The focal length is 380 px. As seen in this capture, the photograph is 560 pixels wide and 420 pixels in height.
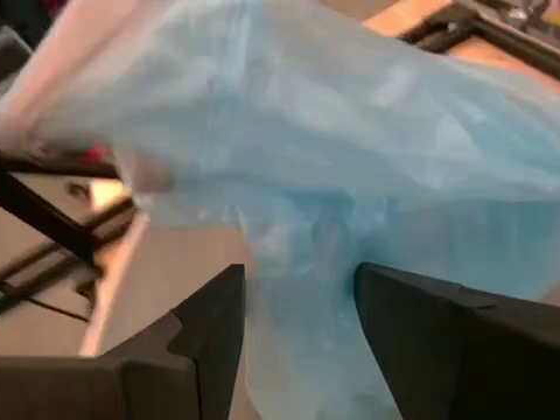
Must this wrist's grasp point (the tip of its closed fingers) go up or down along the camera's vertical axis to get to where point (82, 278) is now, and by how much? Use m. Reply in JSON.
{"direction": "down", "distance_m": 0.093}

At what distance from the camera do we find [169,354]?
0.059m

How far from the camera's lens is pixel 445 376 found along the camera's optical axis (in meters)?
0.059

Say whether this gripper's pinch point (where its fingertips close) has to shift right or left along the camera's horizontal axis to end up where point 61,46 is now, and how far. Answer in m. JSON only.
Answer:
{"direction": "left", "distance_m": 0.076}

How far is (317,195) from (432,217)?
3.7 cm

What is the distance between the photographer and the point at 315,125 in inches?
4.45

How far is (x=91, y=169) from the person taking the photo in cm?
52.9

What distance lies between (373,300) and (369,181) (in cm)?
4.0

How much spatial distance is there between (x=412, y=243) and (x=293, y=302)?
4.2 cm

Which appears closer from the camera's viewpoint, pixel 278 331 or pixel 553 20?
pixel 278 331

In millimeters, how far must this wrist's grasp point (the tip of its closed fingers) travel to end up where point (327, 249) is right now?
11

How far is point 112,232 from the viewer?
63.1 centimetres

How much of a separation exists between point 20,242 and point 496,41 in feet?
7.984

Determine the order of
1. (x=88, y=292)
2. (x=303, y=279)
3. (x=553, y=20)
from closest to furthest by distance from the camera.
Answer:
(x=303, y=279), (x=88, y=292), (x=553, y=20)

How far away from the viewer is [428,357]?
0.064 m

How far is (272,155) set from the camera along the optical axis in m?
0.114

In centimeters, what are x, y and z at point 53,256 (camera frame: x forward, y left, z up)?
(64.5, 40.2, -8.1)

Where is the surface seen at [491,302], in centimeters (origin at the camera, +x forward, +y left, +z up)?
(6.5, -3.6, -1.6)

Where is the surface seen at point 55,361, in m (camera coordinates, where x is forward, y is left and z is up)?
(0.037, 0.023, -0.015)

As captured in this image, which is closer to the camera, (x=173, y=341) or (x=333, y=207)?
(x=173, y=341)

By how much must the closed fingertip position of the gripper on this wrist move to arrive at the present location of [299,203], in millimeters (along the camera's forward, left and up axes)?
(5, 0, 21)

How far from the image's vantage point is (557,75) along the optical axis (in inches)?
20.62

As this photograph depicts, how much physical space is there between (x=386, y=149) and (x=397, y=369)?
0.063 meters

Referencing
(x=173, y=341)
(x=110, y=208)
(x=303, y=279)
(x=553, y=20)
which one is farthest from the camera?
(x=553, y=20)

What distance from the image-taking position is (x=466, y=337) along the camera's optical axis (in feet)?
0.209

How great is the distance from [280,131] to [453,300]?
6.7 centimetres

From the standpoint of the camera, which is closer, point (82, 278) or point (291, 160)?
point (291, 160)
